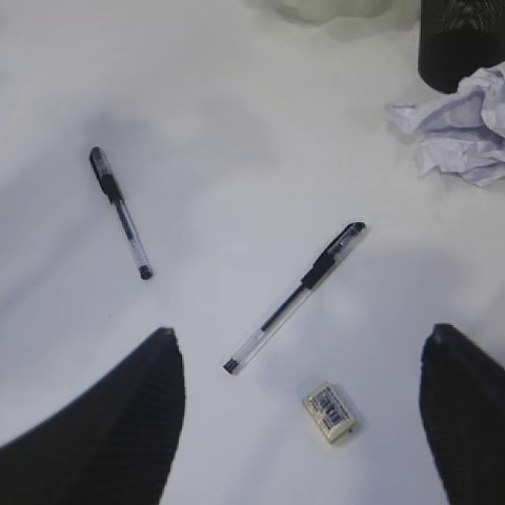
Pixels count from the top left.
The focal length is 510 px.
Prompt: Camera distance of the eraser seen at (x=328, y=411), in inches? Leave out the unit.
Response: 13.1

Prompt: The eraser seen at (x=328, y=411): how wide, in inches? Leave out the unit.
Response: 1.0

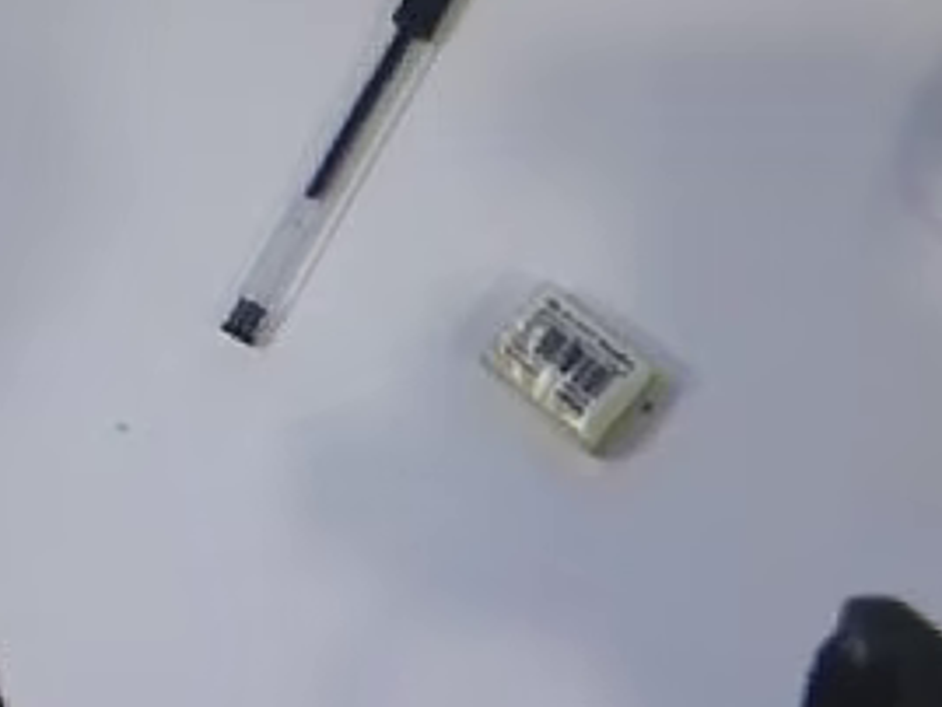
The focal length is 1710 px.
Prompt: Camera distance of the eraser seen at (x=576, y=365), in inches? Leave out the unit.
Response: 14.1

